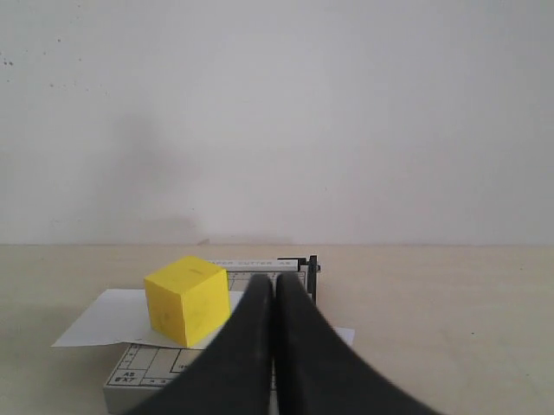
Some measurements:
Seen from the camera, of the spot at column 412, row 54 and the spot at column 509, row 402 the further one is the spot at column 412, row 54.
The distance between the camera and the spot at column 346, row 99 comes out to 61.5 cm.
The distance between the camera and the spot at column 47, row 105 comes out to 66.3 cm.
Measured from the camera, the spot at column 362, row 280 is 59.9 cm away.
